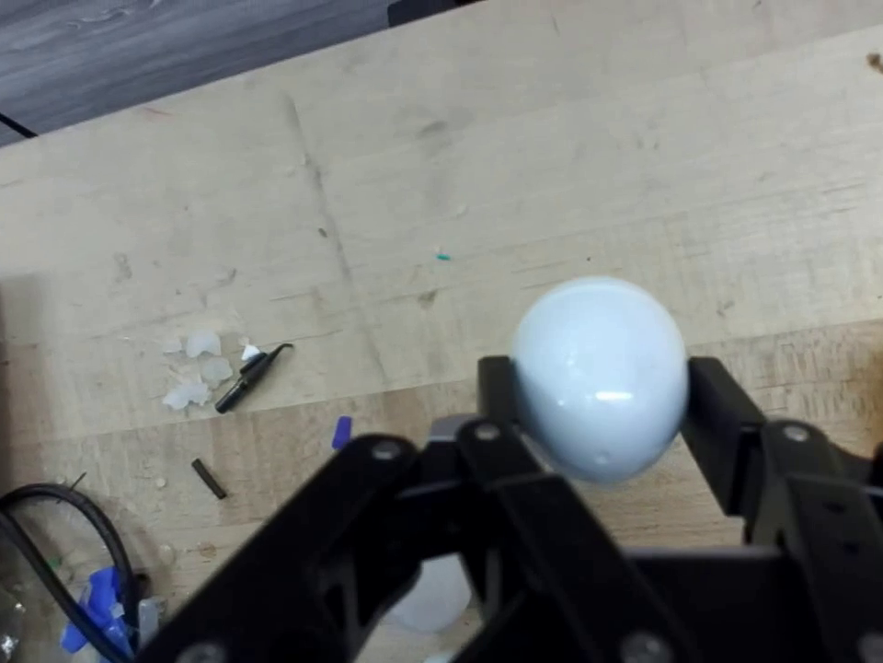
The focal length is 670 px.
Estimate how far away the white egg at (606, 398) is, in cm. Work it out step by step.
Physical size: about 5.0 cm
Opposite edges: (583, 277), (622, 480)
Size in the image = sqrt((622 - 583)^2 + (480 - 277)^2) = 207 px
Distance from the camera = focal length * physical size / size in the image = 670 * 5.0 / 207 = 16.2 cm
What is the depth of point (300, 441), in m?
0.278
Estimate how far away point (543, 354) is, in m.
0.157
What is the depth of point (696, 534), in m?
0.238
